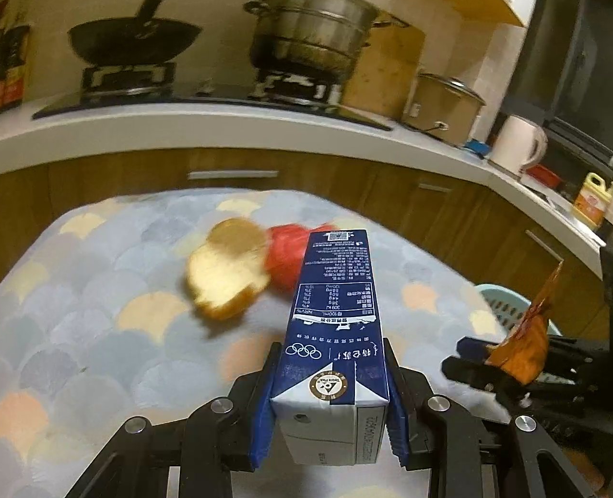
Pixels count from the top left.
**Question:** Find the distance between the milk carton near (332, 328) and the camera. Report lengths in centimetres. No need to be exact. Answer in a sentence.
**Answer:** The milk carton near (332, 328) appears at a camera distance of 11 cm.

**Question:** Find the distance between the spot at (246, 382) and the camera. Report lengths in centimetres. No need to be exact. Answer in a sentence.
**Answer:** The spot at (246, 382) appears at a camera distance of 9 cm.

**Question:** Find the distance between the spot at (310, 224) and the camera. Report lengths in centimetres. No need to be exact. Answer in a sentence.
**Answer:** The spot at (310, 224) appears at a camera distance of 36 cm.

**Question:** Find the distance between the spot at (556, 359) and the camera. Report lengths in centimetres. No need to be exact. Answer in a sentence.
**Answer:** The spot at (556, 359) appears at a camera distance of 14 cm.

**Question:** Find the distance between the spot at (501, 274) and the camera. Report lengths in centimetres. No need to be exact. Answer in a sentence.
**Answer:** The spot at (501, 274) appears at a camera distance of 76 cm.

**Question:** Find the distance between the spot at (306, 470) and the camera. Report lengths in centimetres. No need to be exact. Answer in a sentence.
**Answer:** The spot at (306, 470) appears at a camera distance of 14 cm.

